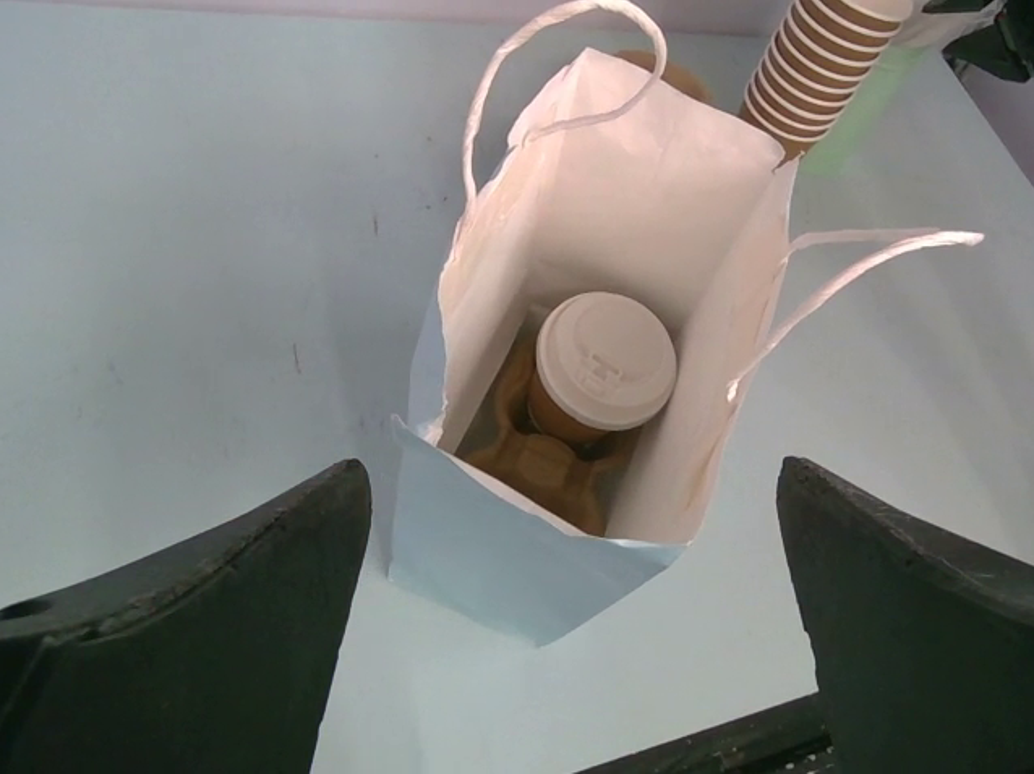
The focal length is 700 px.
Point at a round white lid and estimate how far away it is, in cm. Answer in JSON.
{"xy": [603, 353], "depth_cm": 42.3}
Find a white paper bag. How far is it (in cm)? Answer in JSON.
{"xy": [636, 195], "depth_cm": 39.1}
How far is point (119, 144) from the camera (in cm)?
55.9
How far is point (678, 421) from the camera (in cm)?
37.8
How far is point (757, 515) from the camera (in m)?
0.542
